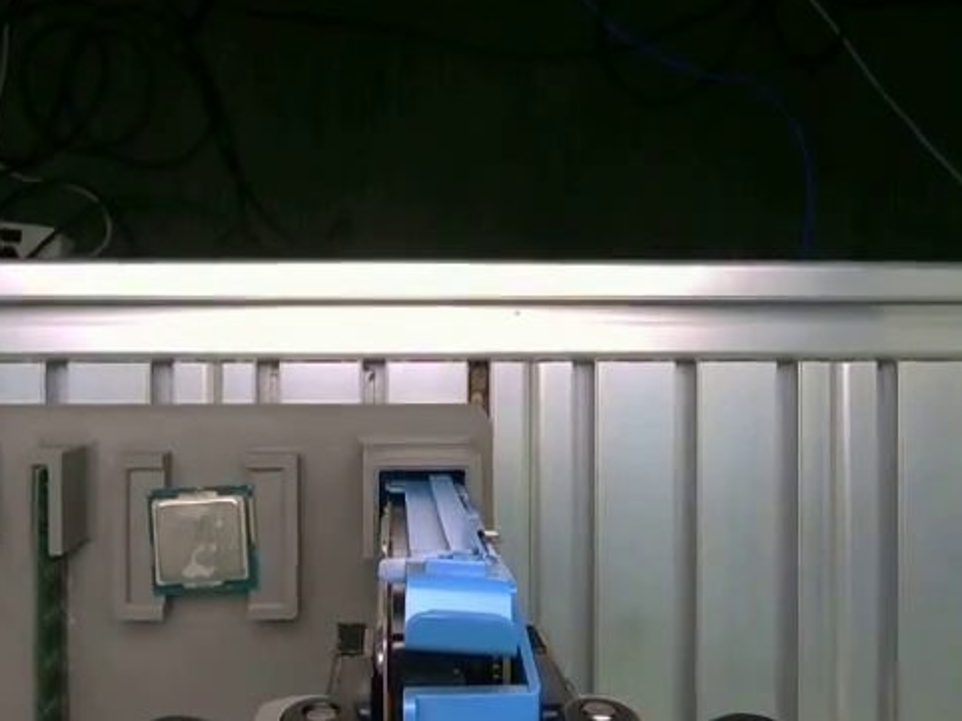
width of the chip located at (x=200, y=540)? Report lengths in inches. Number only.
1.4

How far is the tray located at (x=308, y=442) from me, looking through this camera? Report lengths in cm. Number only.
28.6

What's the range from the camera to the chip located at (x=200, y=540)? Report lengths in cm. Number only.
27.5

